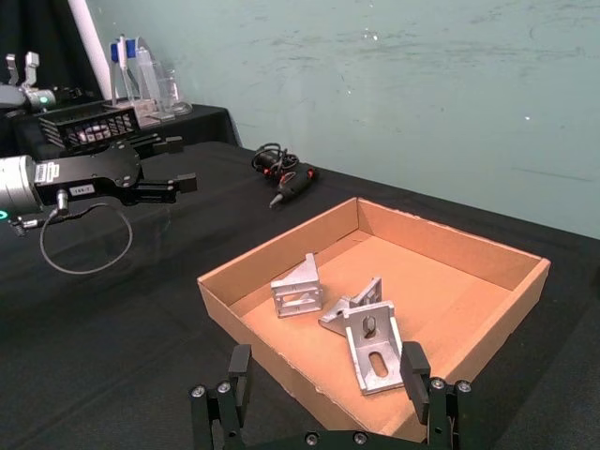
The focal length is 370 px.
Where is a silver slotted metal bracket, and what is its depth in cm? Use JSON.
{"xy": [296, 292], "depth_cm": 30.2}
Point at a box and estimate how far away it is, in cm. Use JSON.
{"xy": [461, 290], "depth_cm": 32.1}
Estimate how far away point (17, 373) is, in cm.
29.8
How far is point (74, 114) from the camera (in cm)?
120.6
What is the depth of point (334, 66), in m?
0.890
